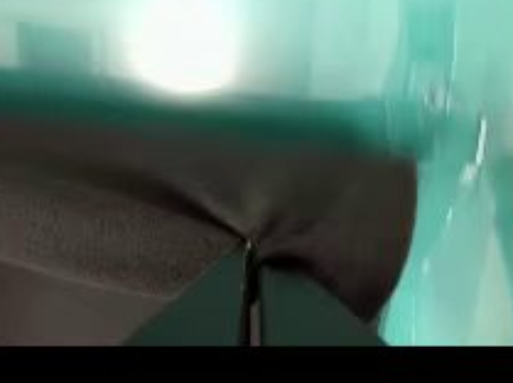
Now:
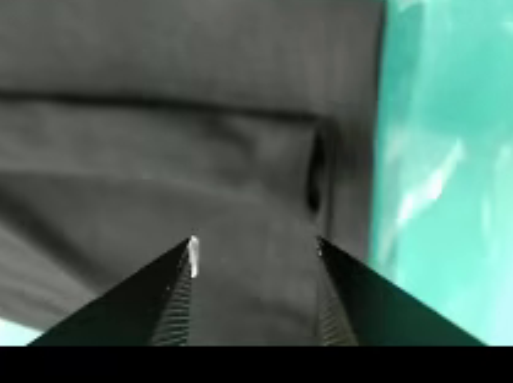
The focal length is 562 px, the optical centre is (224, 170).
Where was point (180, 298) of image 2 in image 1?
on the gripper
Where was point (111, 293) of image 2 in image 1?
on the gripper
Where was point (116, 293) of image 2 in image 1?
on the gripper
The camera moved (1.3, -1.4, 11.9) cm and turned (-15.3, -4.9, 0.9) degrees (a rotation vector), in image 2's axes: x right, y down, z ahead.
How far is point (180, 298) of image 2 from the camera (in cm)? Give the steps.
Same point in image 1: it moves with the camera, so can't triangulate
Depth by eye ~ 14.1 cm
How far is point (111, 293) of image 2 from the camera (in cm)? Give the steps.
Same point in image 1: it moves with the camera, so can't triangulate
Depth by eye ~ 12.6 cm
